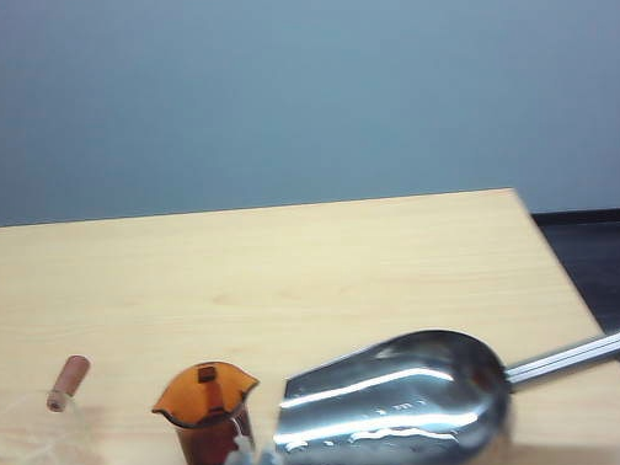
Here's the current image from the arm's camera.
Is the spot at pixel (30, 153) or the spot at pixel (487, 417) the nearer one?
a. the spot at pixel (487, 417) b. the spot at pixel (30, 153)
a. the spot at pixel (487, 417)
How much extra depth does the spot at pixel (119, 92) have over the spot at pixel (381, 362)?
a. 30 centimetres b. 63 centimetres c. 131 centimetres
c. 131 centimetres
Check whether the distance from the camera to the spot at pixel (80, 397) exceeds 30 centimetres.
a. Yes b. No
a. Yes
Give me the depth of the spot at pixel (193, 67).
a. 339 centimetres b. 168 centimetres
b. 168 centimetres
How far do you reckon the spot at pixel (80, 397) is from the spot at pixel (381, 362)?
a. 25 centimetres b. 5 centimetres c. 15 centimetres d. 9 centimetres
a. 25 centimetres
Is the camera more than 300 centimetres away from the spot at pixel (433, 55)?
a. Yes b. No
b. No
